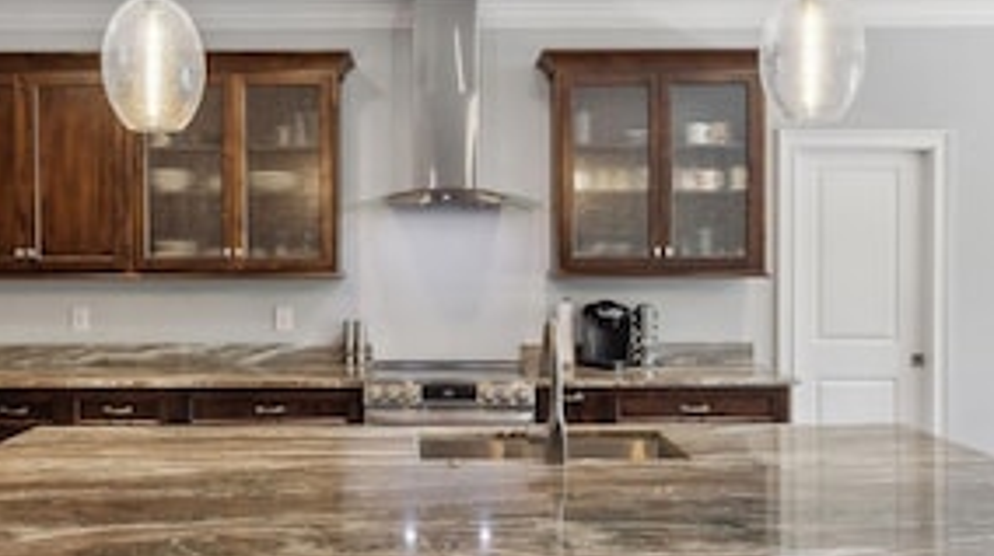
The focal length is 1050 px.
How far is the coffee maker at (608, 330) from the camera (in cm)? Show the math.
Opposite edges: (605, 298), (605, 369)
Actual size ≈ 31.8 cm
Size in the image = 369 − 298 = 71 px
Distance from the camera = focal length × actual size / size in the image = 1050 × 31.8 / 71 = 470.3 cm
